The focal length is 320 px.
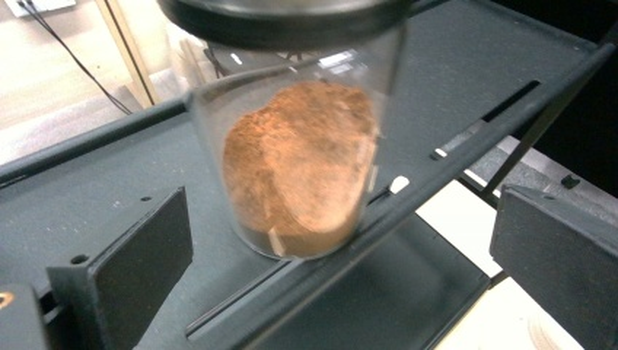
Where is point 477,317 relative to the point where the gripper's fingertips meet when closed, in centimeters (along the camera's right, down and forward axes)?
(20.9, 17.8, 29.2)

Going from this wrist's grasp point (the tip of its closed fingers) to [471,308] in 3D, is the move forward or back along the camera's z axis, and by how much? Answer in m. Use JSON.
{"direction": "forward", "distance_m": 0.300}

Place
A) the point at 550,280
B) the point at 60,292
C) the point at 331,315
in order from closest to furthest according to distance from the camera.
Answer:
the point at 60,292 → the point at 550,280 → the point at 331,315

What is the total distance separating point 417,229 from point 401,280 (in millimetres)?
88

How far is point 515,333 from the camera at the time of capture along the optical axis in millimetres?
393

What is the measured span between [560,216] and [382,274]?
0.38 meters

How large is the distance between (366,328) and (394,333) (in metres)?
0.03

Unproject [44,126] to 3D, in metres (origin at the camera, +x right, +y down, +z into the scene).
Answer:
(-1.266, -0.232, 1.505)

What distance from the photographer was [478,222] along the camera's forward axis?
49.0 cm

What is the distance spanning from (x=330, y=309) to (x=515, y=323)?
23.9 centimetres

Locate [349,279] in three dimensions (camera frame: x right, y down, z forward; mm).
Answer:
(56, 141, 423)

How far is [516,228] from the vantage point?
8.4 centimetres

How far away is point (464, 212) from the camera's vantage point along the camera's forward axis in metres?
0.50

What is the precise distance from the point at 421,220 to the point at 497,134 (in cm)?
30.8

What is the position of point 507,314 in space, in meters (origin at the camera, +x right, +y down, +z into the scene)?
(0.262, 0.183, 0.408)

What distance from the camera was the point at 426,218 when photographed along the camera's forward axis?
0.49 meters

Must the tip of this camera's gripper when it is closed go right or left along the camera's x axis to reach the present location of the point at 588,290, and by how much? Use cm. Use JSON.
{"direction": "right", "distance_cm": 4.8}

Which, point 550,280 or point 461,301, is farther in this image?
point 461,301

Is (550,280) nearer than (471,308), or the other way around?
(550,280)

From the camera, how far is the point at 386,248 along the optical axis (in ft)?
1.49

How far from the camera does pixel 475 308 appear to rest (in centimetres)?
41.2

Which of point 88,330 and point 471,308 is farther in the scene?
point 471,308

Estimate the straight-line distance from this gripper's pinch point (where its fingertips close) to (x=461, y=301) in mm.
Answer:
387

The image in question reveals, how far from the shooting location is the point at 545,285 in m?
0.08

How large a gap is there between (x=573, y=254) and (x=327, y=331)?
0.36m

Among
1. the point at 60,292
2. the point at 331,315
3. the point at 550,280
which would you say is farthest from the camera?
the point at 331,315

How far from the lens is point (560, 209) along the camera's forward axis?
0.247ft
